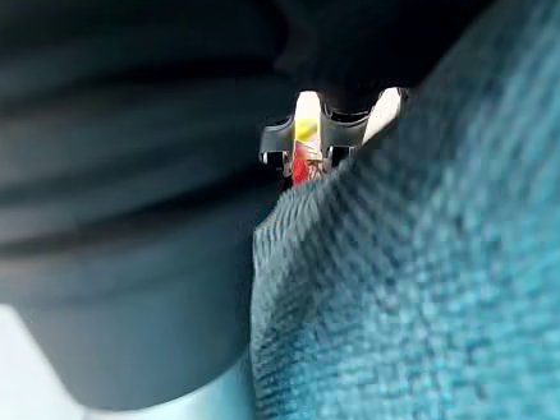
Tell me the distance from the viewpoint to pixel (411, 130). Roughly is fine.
~0.07 m
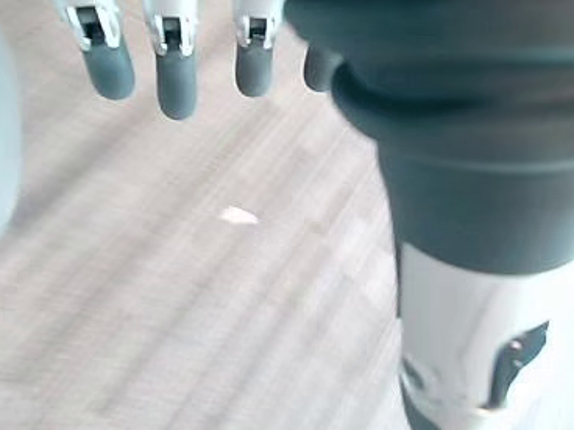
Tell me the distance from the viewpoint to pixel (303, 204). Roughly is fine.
~0.86 m
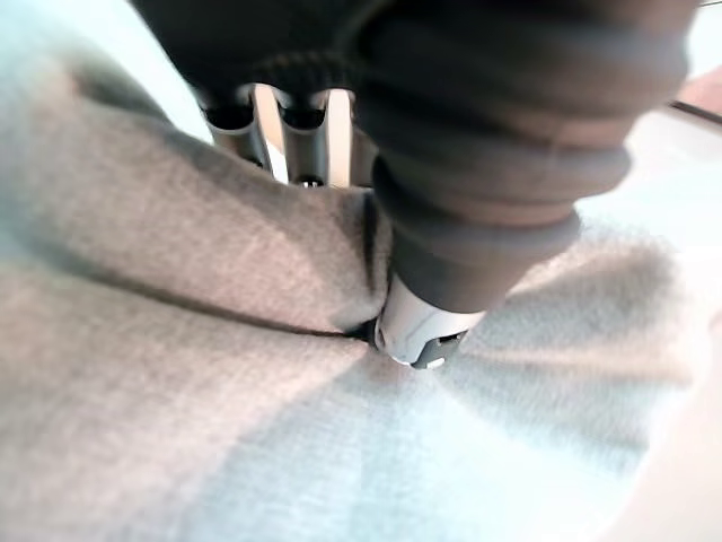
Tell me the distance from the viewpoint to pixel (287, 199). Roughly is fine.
~0.09 m
